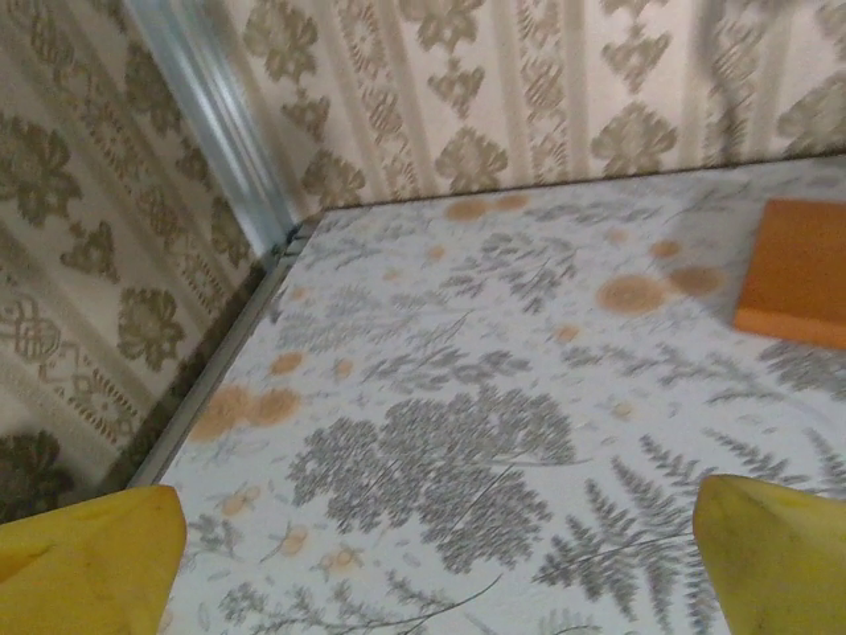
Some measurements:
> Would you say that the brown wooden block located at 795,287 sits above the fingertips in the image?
yes
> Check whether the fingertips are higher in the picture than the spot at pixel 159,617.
yes
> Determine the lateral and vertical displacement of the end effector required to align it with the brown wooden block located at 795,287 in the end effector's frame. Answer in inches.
right by 8.0 in / down by 1.4 in
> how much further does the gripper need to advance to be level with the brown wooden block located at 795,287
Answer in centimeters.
19.4 cm
